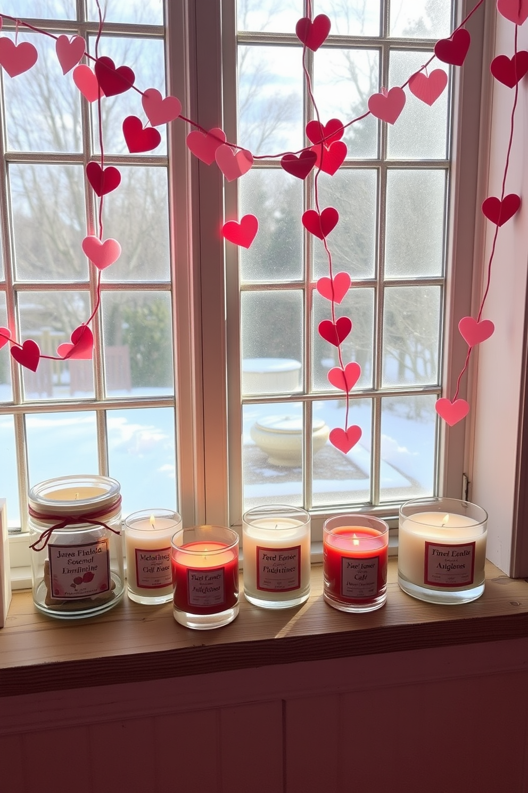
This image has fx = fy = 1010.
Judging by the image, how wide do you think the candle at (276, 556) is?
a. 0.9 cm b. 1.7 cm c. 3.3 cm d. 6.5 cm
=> d
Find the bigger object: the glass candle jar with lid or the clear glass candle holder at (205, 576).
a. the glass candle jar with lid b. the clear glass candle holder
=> a
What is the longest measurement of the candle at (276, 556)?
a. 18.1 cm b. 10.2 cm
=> b
